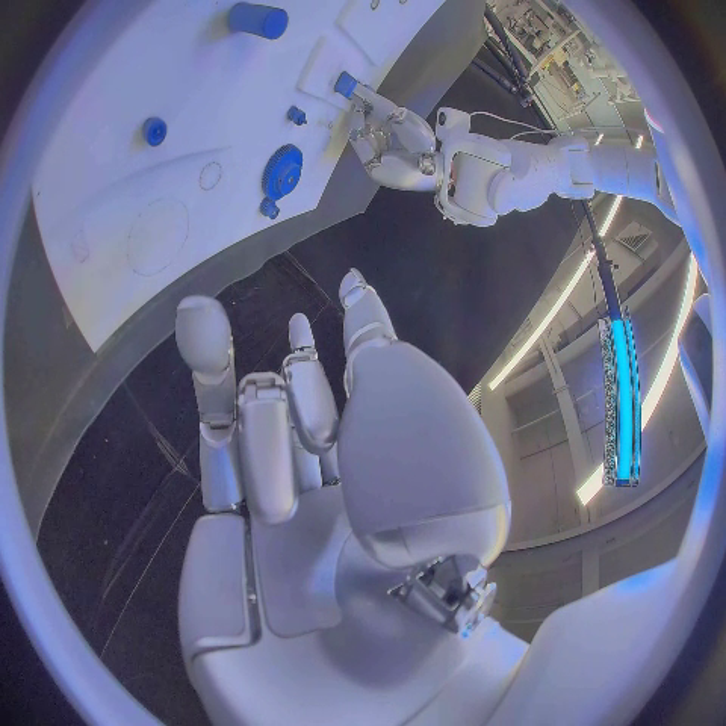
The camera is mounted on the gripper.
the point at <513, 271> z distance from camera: 32.0 inches
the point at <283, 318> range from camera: 33.4 inches
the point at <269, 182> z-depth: 7.5 inches
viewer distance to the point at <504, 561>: 41.0 inches
